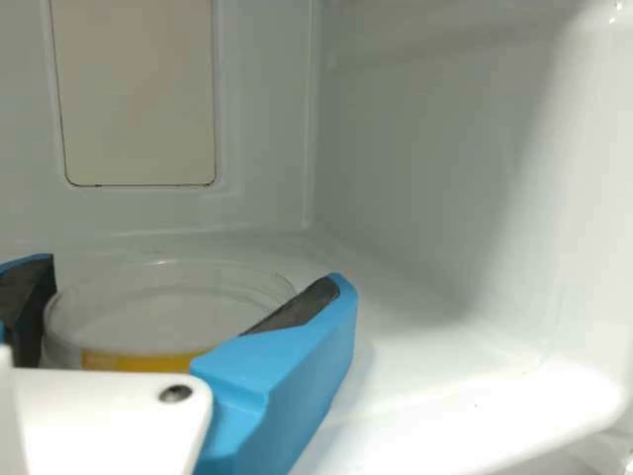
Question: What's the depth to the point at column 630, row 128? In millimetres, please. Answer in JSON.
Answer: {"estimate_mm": 134}

